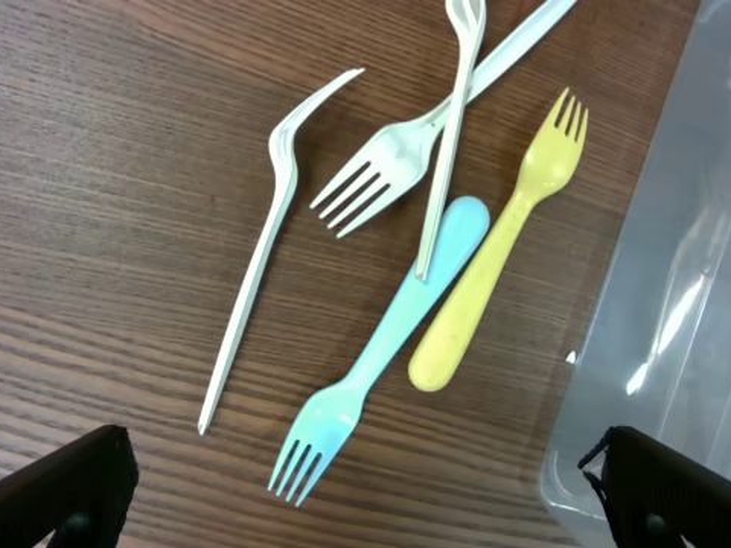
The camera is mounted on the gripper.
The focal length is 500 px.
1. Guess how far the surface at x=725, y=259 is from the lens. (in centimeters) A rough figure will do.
The depth is 26 centimeters.
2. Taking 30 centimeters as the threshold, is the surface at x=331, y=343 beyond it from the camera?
no
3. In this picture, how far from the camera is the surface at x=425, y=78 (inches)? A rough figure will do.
The surface at x=425, y=78 sits about 9 inches away.
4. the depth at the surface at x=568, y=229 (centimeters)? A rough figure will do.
Somewhere near 24 centimeters.
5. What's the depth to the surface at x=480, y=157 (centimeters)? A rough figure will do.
Roughly 23 centimeters from the viewpoint.
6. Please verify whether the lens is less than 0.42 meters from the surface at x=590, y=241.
yes
